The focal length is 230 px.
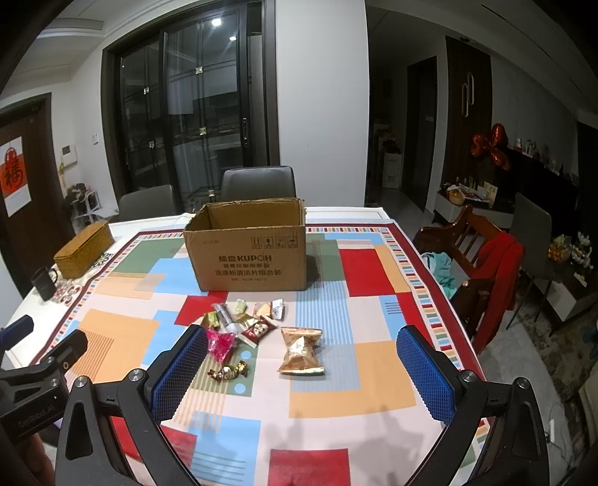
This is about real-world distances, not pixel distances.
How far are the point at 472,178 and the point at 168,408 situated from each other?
2961 mm

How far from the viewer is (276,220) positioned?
53.5 cm

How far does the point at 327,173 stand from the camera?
1.499 meters

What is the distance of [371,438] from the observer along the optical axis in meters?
0.223

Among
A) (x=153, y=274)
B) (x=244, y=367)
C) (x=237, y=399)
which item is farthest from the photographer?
(x=153, y=274)

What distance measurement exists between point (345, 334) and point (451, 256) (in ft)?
2.292

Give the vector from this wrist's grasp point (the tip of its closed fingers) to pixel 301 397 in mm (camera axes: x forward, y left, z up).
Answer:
(155, 2, -161)

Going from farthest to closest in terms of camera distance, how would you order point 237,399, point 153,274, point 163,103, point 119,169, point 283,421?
point 119,169 → point 163,103 → point 153,274 → point 237,399 → point 283,421

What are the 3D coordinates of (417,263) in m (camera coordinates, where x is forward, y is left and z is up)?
(0.540, -0.295, -0.015)

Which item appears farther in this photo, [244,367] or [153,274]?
[153,274]

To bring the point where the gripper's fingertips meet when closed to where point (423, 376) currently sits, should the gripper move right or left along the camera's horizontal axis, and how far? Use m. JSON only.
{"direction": "right", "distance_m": 0.049}

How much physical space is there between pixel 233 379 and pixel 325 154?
144.0 centimetres

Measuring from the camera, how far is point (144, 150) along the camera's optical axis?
149.2 centimetres

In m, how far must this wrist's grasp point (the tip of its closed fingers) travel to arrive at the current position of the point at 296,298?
0.329

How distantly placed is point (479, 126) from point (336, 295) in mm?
2688

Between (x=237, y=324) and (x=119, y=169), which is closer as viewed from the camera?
(x=237, y=324)

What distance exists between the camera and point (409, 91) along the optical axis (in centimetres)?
244.1

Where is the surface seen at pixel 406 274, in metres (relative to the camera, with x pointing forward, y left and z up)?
(0.506, -0.247, -0.039)

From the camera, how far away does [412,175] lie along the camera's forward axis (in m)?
3.046

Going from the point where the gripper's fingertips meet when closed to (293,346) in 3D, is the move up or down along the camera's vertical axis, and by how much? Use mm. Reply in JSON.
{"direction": "down", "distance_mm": 94}

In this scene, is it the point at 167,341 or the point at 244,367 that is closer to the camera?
the point at 244,367

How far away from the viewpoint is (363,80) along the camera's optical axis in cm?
111.9

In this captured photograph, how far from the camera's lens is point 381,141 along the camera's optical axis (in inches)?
129.08

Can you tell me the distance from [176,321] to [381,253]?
51.6 cm

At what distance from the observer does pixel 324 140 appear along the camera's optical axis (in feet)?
4.492

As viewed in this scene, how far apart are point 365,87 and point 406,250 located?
1.212 meters

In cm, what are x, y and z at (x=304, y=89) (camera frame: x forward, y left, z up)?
(117.6, -1.5, 105.9)
